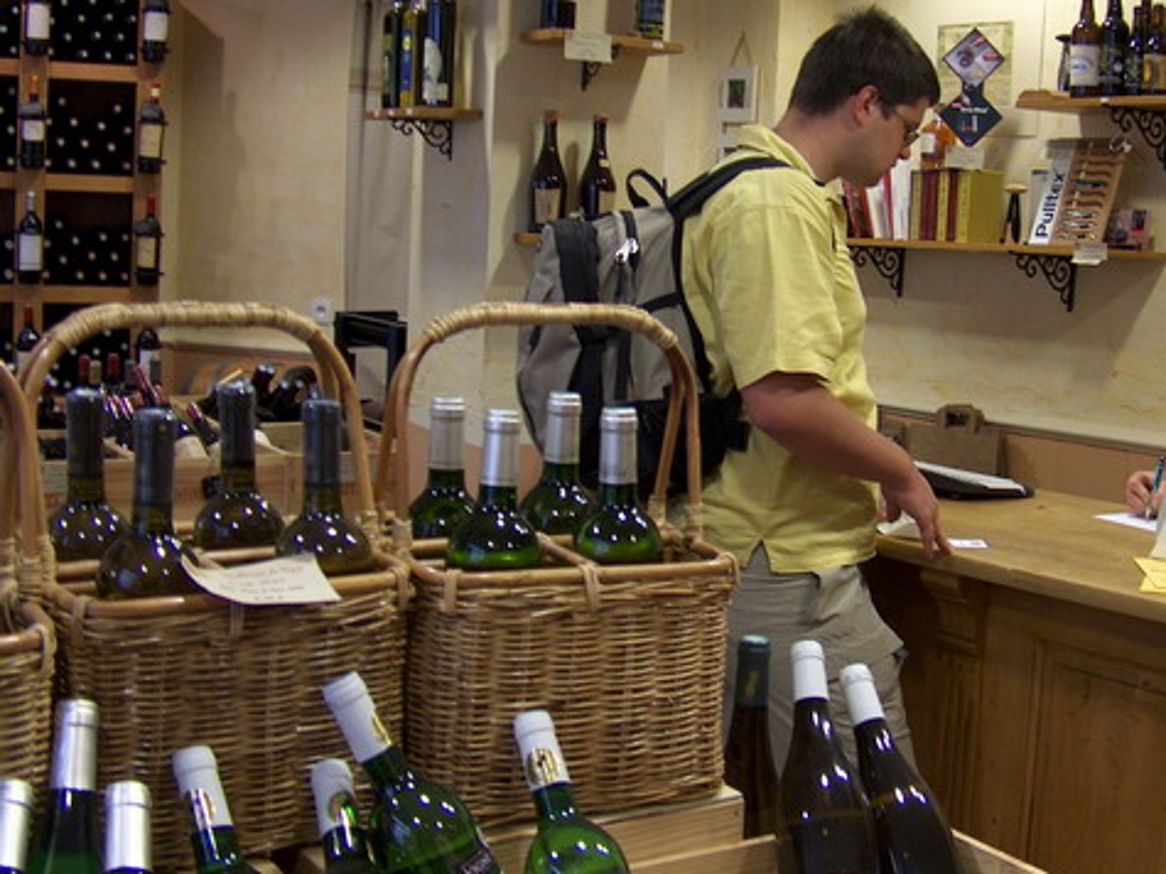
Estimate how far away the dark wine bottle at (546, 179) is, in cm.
379.0
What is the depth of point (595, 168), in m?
3.828
